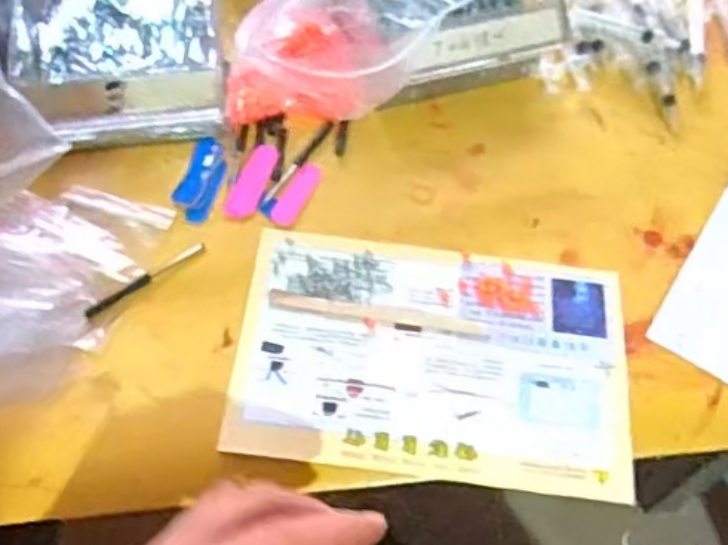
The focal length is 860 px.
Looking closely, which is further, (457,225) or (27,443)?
(457,225)

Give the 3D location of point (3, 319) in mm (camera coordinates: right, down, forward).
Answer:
(-190, 25, 449)

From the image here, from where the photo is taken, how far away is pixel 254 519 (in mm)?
334

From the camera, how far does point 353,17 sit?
52.1cm

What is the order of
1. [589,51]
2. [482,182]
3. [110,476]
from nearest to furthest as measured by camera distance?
[110,476] → [482,182] → [589,51]

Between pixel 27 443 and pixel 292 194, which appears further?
pixel 292 194

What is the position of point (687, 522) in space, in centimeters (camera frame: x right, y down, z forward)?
(42.4, 32.8, 114.3)

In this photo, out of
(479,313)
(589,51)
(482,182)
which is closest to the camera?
(479,313)

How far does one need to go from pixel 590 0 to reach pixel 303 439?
38.4 centimetres

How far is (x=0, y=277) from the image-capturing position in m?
0.46

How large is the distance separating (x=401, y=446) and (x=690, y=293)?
0.19m

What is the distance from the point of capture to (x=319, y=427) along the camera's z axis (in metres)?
0.44

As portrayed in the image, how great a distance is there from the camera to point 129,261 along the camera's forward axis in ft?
1.58

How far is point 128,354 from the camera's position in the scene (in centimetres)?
45.2

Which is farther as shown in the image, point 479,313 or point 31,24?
point 31,24

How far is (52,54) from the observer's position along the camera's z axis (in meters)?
0.53

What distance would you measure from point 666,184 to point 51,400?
0.38m

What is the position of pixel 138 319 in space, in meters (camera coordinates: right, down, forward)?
(-0.122, 0.025, 0.464)

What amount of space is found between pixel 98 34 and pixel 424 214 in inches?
9.58

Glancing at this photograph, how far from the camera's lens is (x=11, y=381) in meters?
0.44

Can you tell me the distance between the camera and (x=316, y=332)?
467 millimetres

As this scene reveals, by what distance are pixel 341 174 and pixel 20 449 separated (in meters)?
0.24

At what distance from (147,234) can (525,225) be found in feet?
0.73
